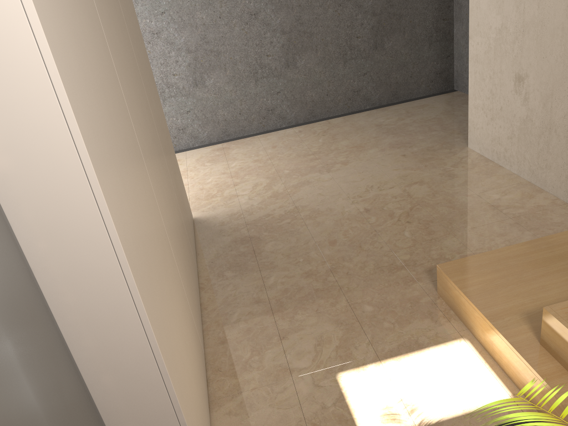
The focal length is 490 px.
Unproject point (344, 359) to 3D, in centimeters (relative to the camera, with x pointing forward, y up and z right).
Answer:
(225, -67, 28)

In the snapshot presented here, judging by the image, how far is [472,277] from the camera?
2.35 m

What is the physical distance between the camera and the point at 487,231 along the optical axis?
300 centimetres

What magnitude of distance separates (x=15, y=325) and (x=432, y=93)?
18.2ft

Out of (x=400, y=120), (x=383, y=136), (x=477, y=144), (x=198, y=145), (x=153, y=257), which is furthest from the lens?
(x=198, y=145)

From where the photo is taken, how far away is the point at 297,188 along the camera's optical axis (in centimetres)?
401

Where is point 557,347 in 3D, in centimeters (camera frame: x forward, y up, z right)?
(181, -50, 101)

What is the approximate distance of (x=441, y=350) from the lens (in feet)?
7.24

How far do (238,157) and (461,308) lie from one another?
306cm

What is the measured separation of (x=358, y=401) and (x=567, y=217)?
1866mm

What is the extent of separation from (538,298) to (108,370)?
1.77 meters

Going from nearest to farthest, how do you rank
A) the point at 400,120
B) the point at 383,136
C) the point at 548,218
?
the point at 548,218
the point at 383,136
the point at 400,120

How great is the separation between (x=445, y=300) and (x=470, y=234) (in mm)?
680

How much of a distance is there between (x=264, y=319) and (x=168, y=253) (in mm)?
800

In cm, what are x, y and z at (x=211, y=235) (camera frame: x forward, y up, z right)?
(354, -16, -52)

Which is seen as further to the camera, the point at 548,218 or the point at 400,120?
the point at 400,120

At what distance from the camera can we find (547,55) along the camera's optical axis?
300 cm

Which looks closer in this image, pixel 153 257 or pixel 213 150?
pixel 153 257

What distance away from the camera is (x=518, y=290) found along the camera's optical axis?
2212mm

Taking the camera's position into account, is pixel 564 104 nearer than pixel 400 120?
Yes

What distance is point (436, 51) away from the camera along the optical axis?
18.2ft

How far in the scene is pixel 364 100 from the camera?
5622 millimetres

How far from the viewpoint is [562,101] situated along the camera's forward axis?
117 inches
